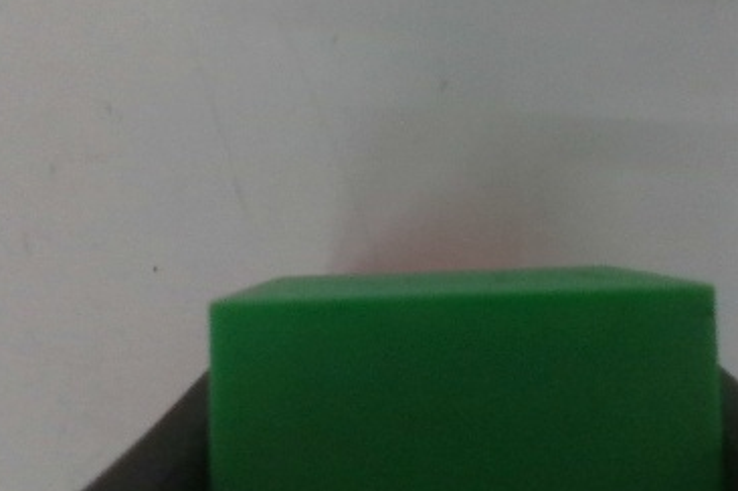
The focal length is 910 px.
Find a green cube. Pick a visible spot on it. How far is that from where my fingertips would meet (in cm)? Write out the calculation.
Where the fingertips would meet: at (469, 418), depth ≈ 11.9 cm
Green cube: at (464, 413), depth ≈ 9.5 cm
Ahead = object depth − fingertip depth = 9.5 − 11.9 = -2.4 cm
Right of the fingertips ≈ -0.1 cm
Down from the fingertips ≈ -0.6 cm
Straight-line distance = √(ahead² + right² + down²) = √((-2.4)² + (-0.1)² + (-0.6)²) = 2.5 cm
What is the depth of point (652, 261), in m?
0.224
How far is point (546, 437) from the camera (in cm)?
9.6
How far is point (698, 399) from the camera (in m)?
0.100
